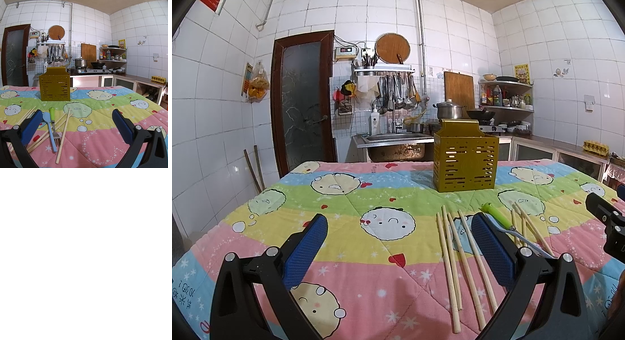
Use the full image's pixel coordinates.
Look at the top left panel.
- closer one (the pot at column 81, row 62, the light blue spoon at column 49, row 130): The light blue spoon.
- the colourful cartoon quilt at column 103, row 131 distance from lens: 0.7 feet.
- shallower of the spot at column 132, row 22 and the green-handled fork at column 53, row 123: The green-handled fork at column 53, row 123.
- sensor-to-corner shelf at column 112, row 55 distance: 6.7 feet.
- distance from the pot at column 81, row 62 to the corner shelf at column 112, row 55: 3.4 feet.
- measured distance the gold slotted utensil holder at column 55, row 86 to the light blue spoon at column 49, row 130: 0.8 feet.
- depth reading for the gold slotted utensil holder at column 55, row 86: 1.3 feet.
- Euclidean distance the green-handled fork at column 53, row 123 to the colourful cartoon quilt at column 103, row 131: 0.5 feet.
